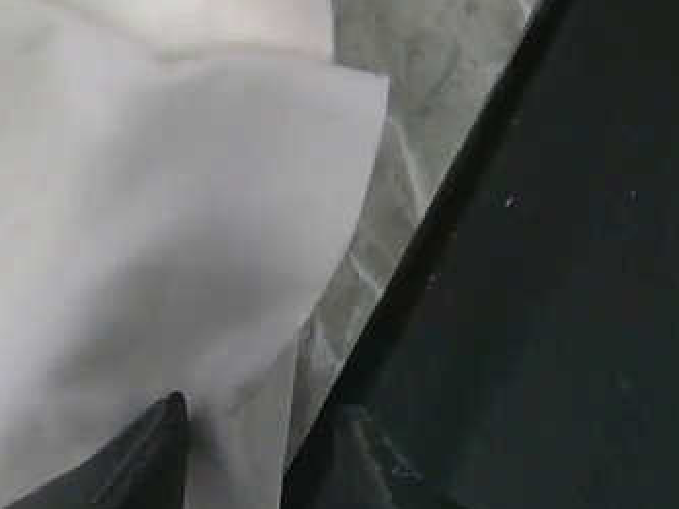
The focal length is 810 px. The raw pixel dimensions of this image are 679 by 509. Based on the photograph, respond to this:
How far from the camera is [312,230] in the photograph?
0.155 m

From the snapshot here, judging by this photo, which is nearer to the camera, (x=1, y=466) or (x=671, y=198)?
(x=1, y=466)

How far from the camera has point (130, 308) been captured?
14.8cm

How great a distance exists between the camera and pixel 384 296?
178 mm

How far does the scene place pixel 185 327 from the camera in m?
0.152

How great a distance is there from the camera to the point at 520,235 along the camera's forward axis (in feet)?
0.626

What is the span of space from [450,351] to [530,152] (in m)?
0.050

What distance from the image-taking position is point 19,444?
0.143 metres

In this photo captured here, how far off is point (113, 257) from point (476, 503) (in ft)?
0.329

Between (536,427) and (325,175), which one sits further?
(536,427)

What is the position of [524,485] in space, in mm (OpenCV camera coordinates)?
(44, 55, 189)

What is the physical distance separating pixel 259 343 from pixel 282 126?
0.136ft

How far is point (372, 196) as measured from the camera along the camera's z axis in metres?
0.178

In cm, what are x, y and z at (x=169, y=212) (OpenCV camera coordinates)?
(-3.2, -0.8, 15.0)

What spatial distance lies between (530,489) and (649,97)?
0.329ft

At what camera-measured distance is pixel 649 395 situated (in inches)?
8.03

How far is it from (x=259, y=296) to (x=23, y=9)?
0.069 metres

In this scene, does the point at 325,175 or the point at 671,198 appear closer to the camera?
the point at 325,175

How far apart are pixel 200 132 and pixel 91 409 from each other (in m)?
0.056

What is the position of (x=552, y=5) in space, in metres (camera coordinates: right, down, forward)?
(0.050, -0.058, 0.196)

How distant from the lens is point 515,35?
0.632 feet
